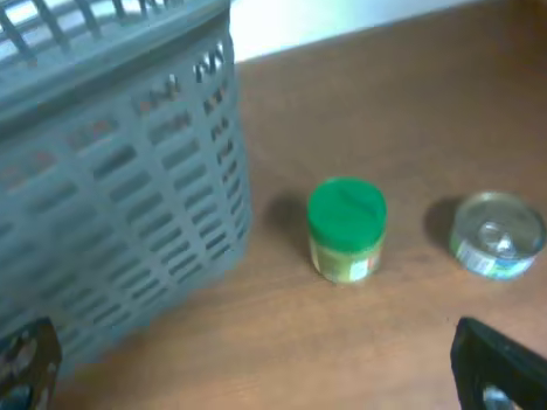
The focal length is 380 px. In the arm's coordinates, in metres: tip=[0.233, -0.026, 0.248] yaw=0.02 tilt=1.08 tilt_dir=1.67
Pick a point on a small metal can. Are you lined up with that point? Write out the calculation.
Small metal can: at (497, 233)
Spot straight below the gripper: below the image
Gap right in the image ≈ 0.185 m
Gap up in the image ≈ 0.154 m
Image right, in the arm's axes = (cos(yaw), sin(yaw)) = (cos(0.02), sin(0.02)) = (1.000, 0.020)
Image up, in the arm's axes = (-sin(yaw), cos(yaw)) = (-0.020, 1.000)
Move = gap right · image right + gap up · image up = 0.185 · (1.000, 0.020) + 0.154 · (-0.020, 1.000) = (0.182, 0.158) m
Goal = tip + move = (0.233, -0.026) + (0.182, 0.158) = (0.415, 0.132) m
Distance to move = √(0.182² + 0.158²) = 0.241 m
Lined up (within 0.02 m)? 0.241 ≥ 0.02, so no
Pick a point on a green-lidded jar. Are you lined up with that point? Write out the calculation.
Green-lidded jar: at (347, 228)
Spot straight below the gripper: below the image
Gap right in the image ≈ 0.047 m
Gap up in the image ≈ 0.139 m
Image right, in the arm's axes = (cos(yaw), sin(yaw)) = (cos(0.02), sin(0.02)) = (1.000, 0.020)
Image up, in the arm's axes = (-sin(yaw), cos(yaw)) = (-0.020, 1.000)
Move = gap right · image right + gap up · image up = 0.047 · (1.000, 0.020) + 0.139 · (-0.020, 1.000) = (0.044, 0.140) m
Goal = tip + move = (0.233, -0.026) + (0.044, 0.140) = (0.277, 0.114) m
Distance to move = √(0.044² + 0.140²) = 0.147 m
Lined up (within 0.02 m)? 0.147 ≥ 0.02, so no
